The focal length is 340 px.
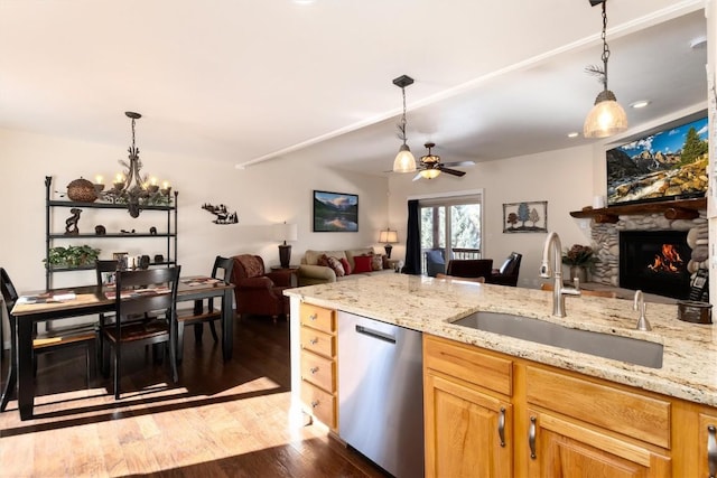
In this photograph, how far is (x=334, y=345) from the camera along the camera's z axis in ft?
6.66

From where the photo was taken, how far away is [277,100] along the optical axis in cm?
319

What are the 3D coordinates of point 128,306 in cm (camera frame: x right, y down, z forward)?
(-182, 53, 271)

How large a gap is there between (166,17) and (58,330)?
425 cm

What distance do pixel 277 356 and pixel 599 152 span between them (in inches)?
208

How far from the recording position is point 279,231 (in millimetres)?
6008

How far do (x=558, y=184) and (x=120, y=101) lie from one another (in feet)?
19.7

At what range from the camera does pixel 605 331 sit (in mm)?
1432

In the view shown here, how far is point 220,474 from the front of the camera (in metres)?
1.86

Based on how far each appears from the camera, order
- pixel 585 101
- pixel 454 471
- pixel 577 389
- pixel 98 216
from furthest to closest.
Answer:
1. pixel 98 216
2. pixel 585 101
3. pixel 454 471
4. pixel 577 389

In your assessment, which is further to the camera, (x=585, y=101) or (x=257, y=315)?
(x=257, y=315)

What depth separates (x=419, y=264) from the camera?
769 centimetres

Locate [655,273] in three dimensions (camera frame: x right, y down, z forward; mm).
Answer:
(3747, 438, 4320)

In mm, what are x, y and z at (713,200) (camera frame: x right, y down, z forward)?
(1574, -169, 1522)

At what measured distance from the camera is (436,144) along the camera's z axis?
5.14 meters

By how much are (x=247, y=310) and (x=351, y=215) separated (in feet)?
10.6

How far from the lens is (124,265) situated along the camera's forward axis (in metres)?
3.58

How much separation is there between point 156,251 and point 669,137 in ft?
22.3

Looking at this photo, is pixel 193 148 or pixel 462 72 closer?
pixel 462 72

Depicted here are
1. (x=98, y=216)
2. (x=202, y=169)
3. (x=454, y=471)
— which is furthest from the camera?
(x=202, y=169)

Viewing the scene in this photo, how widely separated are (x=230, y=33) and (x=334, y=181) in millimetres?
5114

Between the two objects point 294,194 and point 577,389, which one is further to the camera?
point 294,194

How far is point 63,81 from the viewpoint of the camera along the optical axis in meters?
2.72
